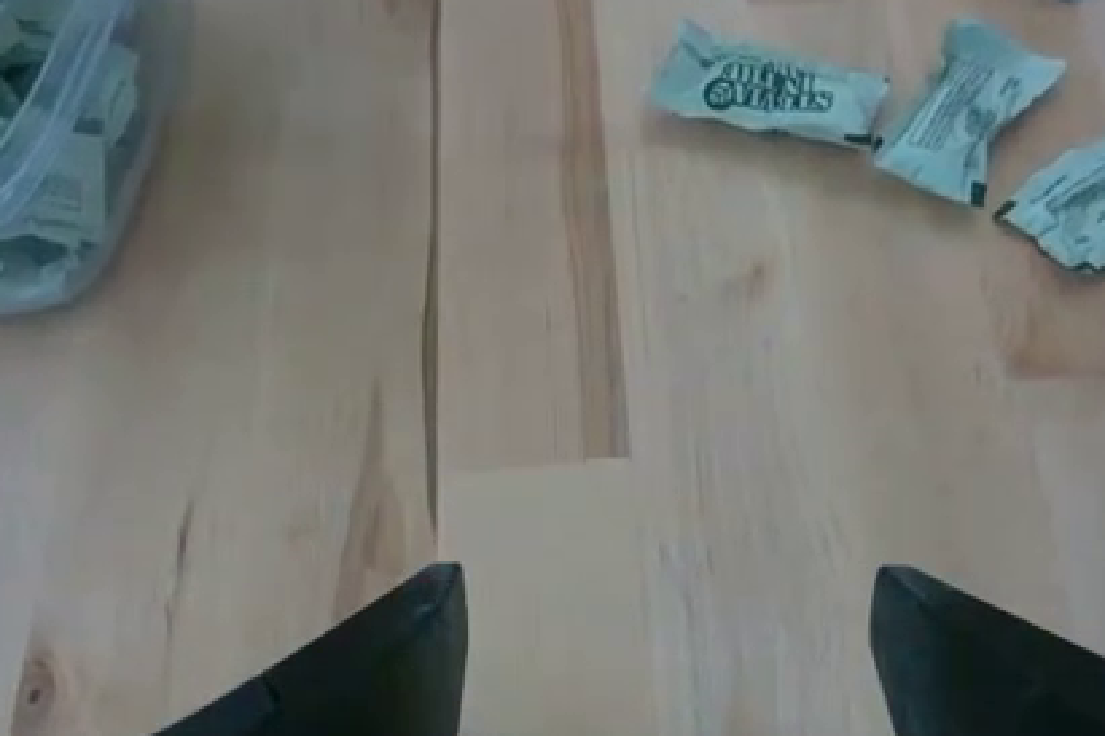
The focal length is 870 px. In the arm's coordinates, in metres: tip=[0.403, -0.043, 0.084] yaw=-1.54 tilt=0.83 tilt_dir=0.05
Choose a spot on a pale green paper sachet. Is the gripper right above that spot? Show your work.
Pale green paper sachet: at (743, 84)
Where the gripper would land: (654, 712)
Offset right in the picture ≈ 0.028 m
Offset up in the picture ≈ 0.154 m
Picture right, in the arm's axes = (cos(yaw), sin(yaw)) = (cos(-1.54), sin(-1.54)) = (0.031, -1.000)
Picture up, in the arm's axes = (-sin(yaw), cos(yaw)) = (1.000, 0.031)
Move = offset right · picture right + offset up · picture up = 0.028 · (0.031, -1.000) + 0.154 · (1.000, 0.031) = (0.155, -0.023) m
New position = tip + move = (0.403, -0.043) + (0.155, -0.023) = (0.558, -0.066) m
Distance to move = √(0.155² + (-0.023)²) = 0.157 m
Lined up (within 0.02 m)? 0.157 ≥ 0.02, so no
